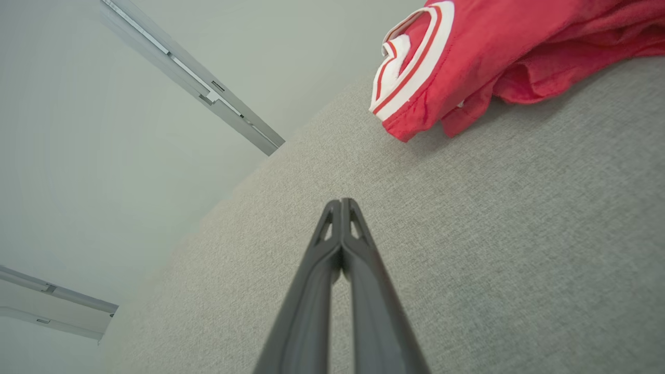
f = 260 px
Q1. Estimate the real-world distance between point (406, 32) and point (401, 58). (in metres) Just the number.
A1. 0.071

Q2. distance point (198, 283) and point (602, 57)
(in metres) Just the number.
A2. 0.446

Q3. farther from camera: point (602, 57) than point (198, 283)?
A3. no

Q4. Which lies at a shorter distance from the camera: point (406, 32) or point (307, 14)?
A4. point (406, 32)

